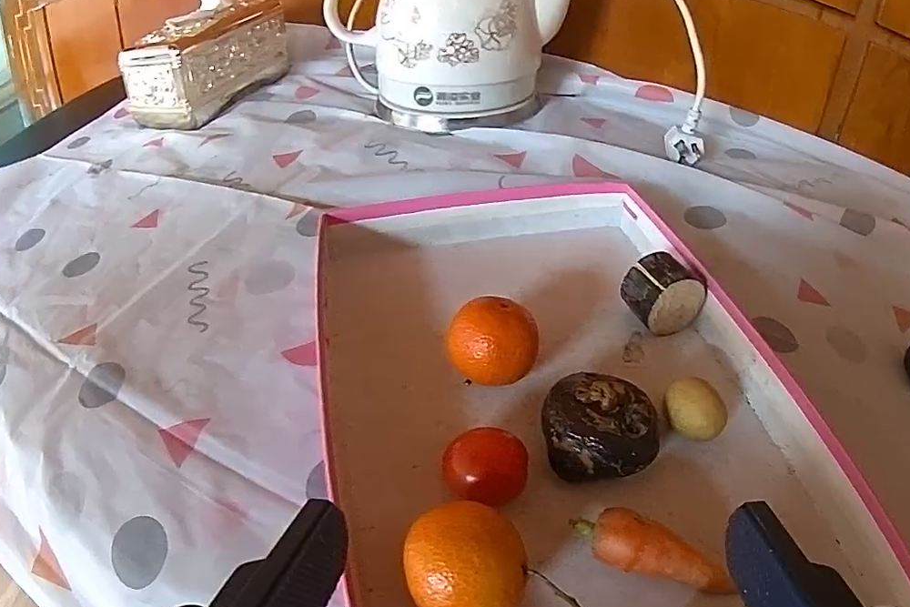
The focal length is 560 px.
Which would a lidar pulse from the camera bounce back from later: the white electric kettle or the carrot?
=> the white electric kettle
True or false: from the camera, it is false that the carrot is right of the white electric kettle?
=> false
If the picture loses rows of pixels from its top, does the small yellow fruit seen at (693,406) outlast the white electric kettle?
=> yes
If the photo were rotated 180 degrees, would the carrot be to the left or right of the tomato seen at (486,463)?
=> left
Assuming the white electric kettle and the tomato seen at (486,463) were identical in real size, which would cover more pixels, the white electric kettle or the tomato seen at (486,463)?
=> the tomato
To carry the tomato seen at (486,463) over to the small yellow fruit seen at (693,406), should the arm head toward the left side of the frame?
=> no
